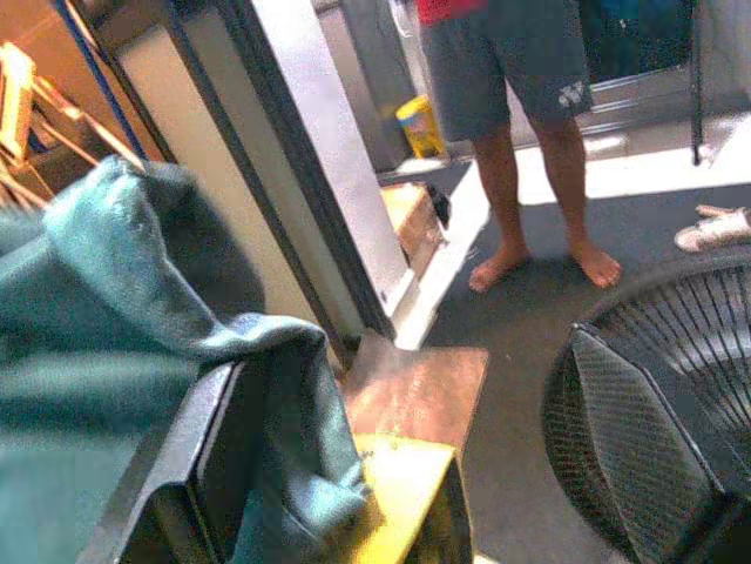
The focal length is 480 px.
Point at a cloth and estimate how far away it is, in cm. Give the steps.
Location: (525, 44)
Edges: (432, 80), (584, 49)
Apparent size = √((584 - 432)² + (80 - 49)²) = 155 px
Real size ≈ 32.7 cm
Distance from the camera = focal length × real size / apparent size = 480 × 32.7 / 155 = 101.3 cm
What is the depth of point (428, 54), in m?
1.090
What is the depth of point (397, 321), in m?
1.303
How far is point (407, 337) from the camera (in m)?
1.283
